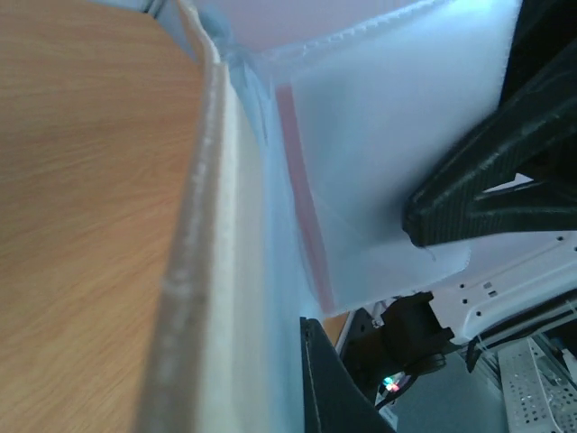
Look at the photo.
Which is at less depth: the spot at (484, 403) or the spot at (76, 336)? Answer in a sentence.
Answer: The spot at (76, 336) is nearer the lens.
Pick the nearer of the spot at (38, 55) and the spot at (140, 253). Answer in a sentence.
Answer: The spot at (140, 253) is closer.
The spot at (22, 60) or the spot at (311, 356): which one is farther away from the camera? Answer in a sentence.
Answer: The spot at (22, 60) is further.
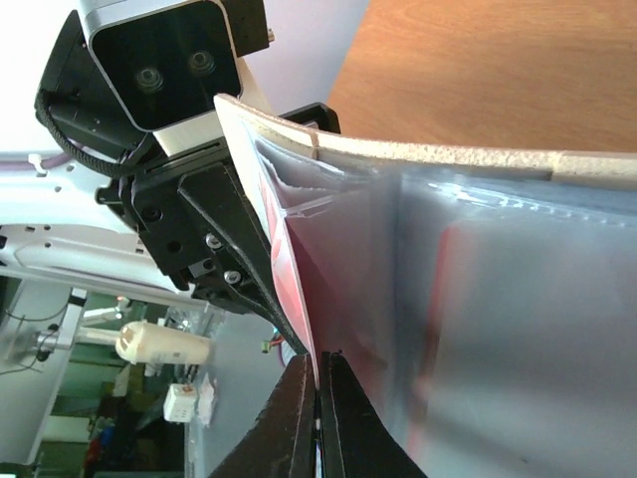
Which is at less depth: the spot at (94, 319) or the spot at (262, 268)? Answer in a sentence.
Answer: The spot at (262, 268) is nearer the lens.
Pick the nearer of the spot at (358, 122) and the spot at (214, 313). Answer in a sentence.
Answer: The spot at (358, 122) is closer.
The spot at (132, 306) or the spot at (222, 322): which one is farther away from the camera? Answer in a sentence.
Answer: The spot at (132, 306) is further.
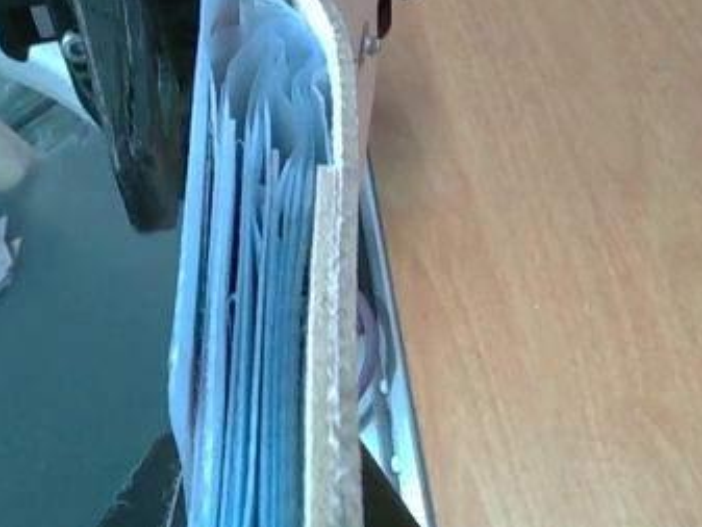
Which is at less depth: the spot at (7, 313) or the spot at (573, 384)? Answer in a sentence.
Answer: The spot at (573, 384) is nearer the lens.
Pick the nearer of the spot at (40, 407) and the spot at (405, 184). Answer in a sentence.
Answer: The spot at (405, 184) is closer.
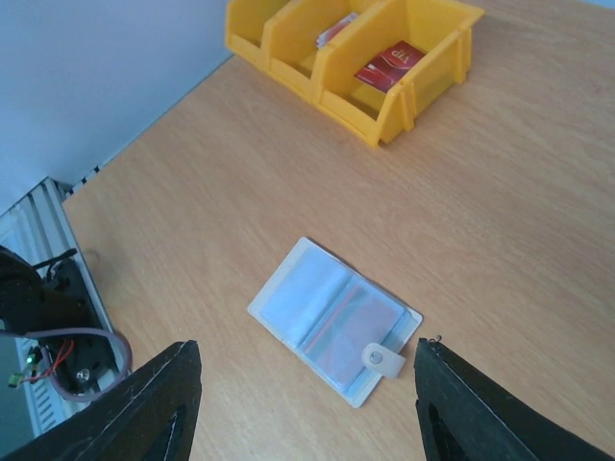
Which is at less depth: the spot at (228, 18) or the spot at (506, 190)? Answer in a sentence.
Answer: The spot at (506, 190) is nearer the lens.
Pick the nearer of the spot at (472, 403) and the spot at (463, 222). Answer in a sentence.
Answer: The spot at (472, 403) is closer.
